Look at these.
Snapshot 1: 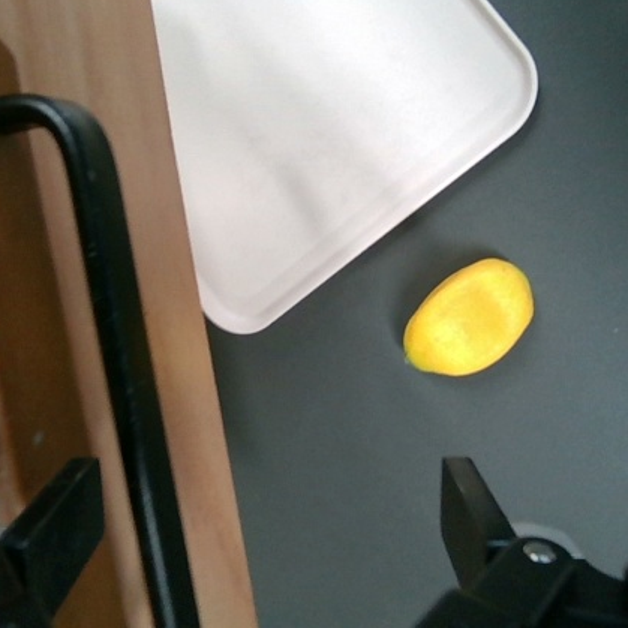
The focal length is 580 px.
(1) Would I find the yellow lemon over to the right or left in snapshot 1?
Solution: Right
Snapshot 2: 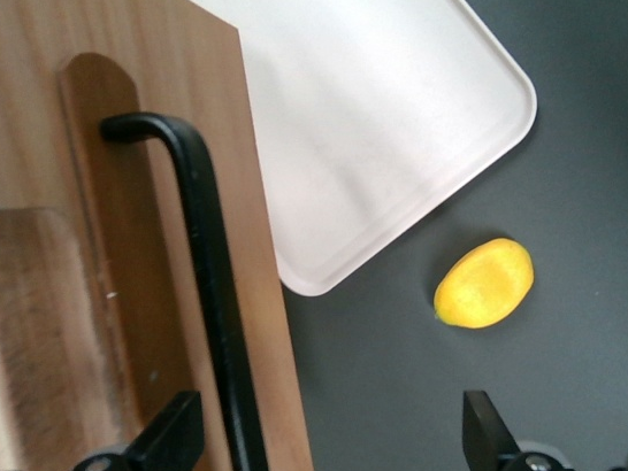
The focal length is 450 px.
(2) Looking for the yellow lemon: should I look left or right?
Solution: Right
